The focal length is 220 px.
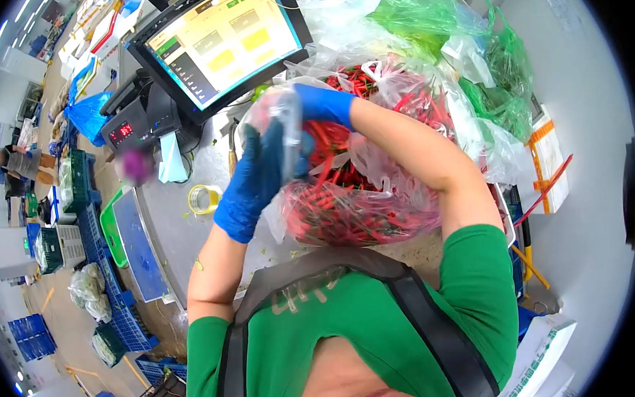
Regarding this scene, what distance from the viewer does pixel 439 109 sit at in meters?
0.439

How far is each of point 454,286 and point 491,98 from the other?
787 millimetres

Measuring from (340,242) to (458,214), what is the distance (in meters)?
0.287

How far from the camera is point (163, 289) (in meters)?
0.866

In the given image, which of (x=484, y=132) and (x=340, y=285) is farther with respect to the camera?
(x=484, y=132)

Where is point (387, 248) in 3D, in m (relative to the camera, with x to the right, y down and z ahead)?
(0.488, 0.347, 1.466)

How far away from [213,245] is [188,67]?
460mm

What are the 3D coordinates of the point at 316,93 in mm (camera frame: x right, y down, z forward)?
(1, -144, 283)

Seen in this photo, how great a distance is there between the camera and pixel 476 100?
548 mm

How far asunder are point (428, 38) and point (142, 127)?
3.222 ft

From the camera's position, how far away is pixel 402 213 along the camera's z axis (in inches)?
14.79

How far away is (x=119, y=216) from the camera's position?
0.859m

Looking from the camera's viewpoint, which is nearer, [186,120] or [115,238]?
[186,120]

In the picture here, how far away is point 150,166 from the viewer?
651 mm

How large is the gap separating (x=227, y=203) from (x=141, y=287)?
111.1 cm

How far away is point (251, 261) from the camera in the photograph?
632 mm

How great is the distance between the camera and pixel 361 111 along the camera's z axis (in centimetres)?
26.9

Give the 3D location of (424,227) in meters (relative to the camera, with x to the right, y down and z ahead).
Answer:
(0.216, 0.058, 0.410)

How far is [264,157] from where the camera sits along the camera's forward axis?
26.3cm

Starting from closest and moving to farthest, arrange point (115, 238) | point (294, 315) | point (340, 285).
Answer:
point (294, 315) → point (340, 285) → point (115, 238)

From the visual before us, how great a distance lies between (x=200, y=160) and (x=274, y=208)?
32.0 cm

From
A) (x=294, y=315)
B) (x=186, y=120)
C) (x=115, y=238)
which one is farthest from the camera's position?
(x=115, y=238)
